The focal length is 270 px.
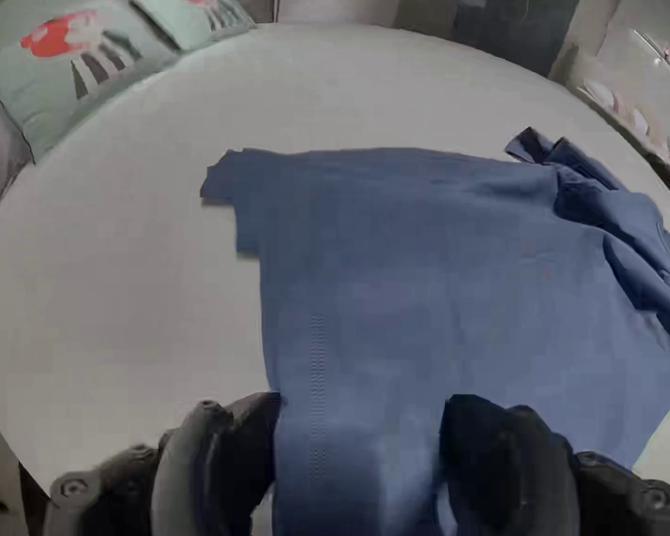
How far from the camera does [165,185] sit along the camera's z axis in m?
0.169

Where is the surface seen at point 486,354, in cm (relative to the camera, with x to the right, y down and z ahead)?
(8.6, 5.0, 13.1)

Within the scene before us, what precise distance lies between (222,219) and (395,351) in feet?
0.412

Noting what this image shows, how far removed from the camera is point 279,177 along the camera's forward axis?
0.191 m

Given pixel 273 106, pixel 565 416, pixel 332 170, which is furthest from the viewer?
pixel 273 106

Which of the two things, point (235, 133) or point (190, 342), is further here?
point (235, 133)

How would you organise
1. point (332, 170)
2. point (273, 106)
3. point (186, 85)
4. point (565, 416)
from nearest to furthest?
point (565, 416) → point (332, 170) → point (273, 106) → point (186, 85)

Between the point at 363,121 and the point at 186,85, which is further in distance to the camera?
the point at 186,85

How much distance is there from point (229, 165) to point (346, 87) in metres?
0.175

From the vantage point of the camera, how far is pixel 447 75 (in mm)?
356

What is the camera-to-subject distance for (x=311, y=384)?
119 millimetres

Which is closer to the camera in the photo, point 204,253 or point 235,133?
point 204,253

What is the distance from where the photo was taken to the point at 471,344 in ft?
0.439

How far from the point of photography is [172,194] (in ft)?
0.537

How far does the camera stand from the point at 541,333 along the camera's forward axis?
13.5 cm

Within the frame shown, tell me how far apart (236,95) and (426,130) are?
0.215 metres

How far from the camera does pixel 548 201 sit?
19.1 cm

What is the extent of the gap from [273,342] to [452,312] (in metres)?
0.100

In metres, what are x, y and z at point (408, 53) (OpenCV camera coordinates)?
(0.139, -0.462, 0.442)

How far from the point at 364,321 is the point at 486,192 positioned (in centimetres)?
15.2

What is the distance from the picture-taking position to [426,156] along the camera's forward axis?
0.692ft

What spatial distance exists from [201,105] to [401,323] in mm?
309

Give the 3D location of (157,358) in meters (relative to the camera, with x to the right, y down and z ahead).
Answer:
(-0.087, 0.041, 0.107)
